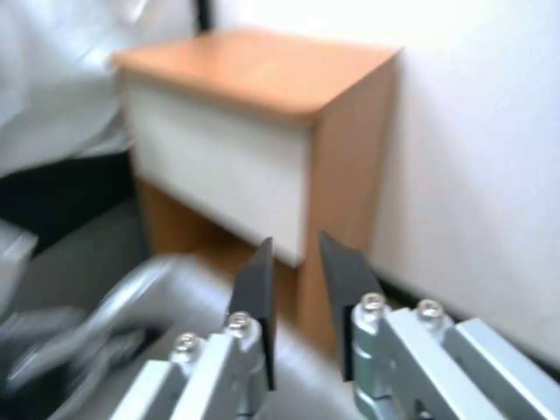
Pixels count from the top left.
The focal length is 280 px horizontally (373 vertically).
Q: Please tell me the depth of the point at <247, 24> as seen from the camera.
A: 67.4cm.
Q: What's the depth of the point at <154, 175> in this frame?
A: 51.1cm.
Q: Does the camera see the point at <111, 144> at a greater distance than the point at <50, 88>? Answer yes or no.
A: Yes.
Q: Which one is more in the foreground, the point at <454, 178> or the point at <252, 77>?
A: The point at <252, 77>.
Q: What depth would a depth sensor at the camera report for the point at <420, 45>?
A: 49.1cm.
